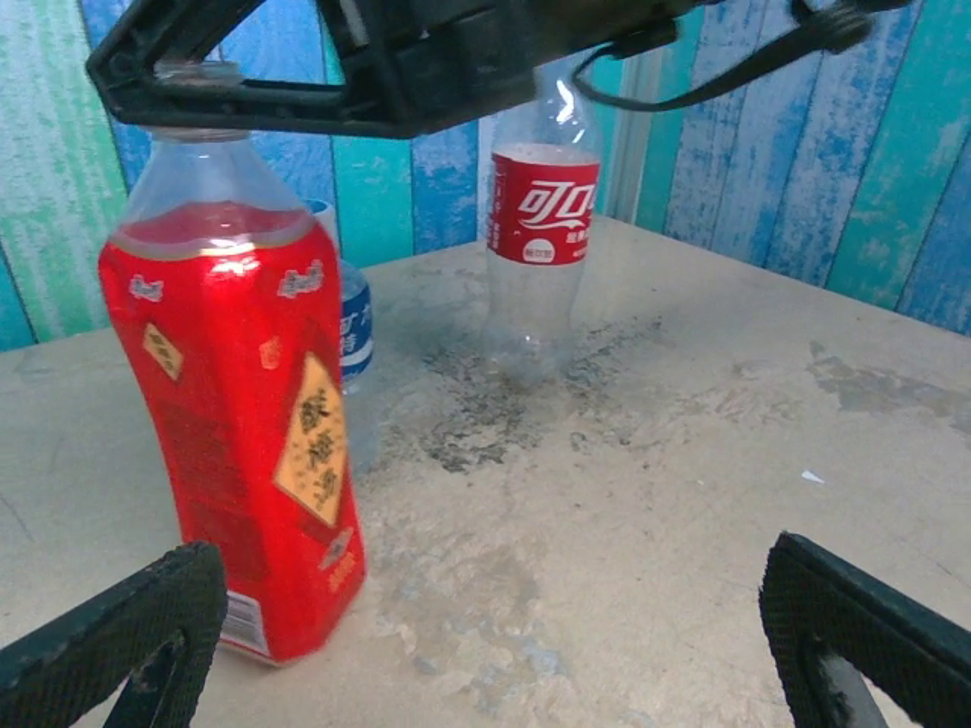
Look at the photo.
Suppose a gust pushed the cola bottle at [548, 137] leftward in the camera's view. Would that bring it nearer to the red-wrapped bottle at [220, 279] side to side?
Answer: Yes.
Does a push to the left in the image carry the red-wrapped bottle at [220, 279] away from or toward the cola bottle at [548, 137]?
Answer: Away from.
Tearing strips off a print of this image starting at its top, which of the cola bottle at [548, 137] or the red-wrapped bottle at [220, 279] is torn away first?
Answer: The cola bottle.
